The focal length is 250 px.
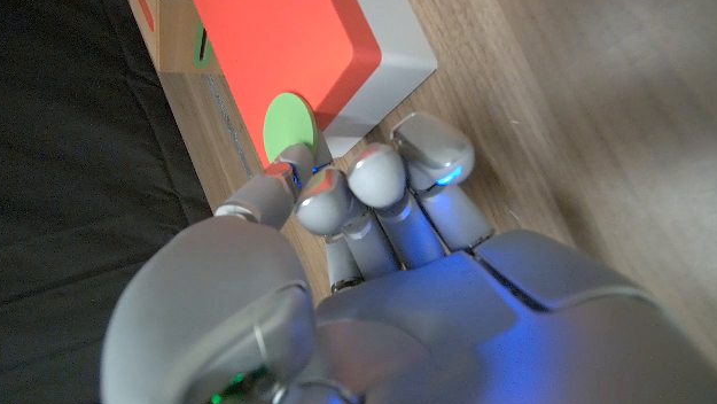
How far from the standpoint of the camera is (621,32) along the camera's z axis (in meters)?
0.117

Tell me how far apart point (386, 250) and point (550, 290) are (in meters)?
0.053

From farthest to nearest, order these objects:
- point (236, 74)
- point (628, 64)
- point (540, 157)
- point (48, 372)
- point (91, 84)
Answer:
point (91, 84) > point (48, 372) > point (236, 74) > point (540, 157) > point (628, 64)

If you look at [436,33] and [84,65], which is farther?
[84,65]

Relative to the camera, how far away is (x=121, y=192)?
0.535 meters

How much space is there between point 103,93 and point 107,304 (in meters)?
0.428

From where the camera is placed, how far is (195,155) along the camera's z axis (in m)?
0.579

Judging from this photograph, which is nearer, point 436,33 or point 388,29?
point 388,29

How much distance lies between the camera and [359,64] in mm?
126

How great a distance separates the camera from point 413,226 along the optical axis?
0.093m

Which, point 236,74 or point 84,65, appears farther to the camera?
point 84,65

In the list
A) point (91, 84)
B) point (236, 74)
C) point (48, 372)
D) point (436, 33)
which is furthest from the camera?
point (91, 84)

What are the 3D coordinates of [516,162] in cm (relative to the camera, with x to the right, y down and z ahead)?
(9.3, -2.1, 15.4)

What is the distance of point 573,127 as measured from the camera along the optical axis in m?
0.134

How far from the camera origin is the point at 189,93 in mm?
499

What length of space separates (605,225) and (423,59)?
128mm

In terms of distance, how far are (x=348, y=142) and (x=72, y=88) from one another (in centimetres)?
70.9

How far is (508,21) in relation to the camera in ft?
0.463

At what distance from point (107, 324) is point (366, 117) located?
2.054 ft

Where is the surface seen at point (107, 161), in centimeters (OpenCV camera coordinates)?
(-54.2, -8.0, 53.6)

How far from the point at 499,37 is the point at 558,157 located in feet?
0.225

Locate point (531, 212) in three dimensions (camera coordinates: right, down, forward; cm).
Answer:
(10.3, 0.6, 15.5)

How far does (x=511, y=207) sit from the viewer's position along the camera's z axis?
0.162 m
